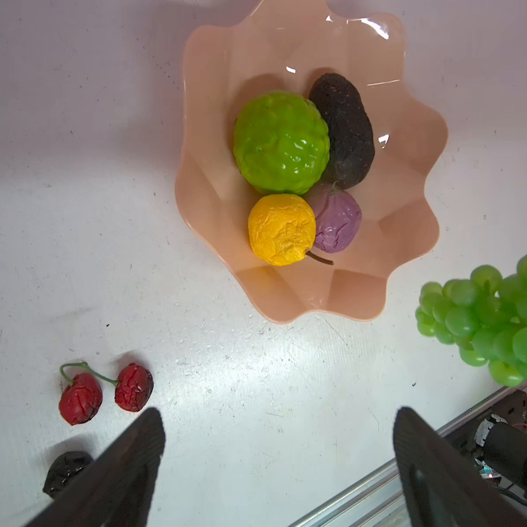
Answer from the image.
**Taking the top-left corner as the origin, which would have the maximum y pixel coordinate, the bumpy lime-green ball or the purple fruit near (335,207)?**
The purple fruit.

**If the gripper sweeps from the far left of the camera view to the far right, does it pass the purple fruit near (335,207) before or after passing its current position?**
After.

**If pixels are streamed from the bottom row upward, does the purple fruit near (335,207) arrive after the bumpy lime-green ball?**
No.

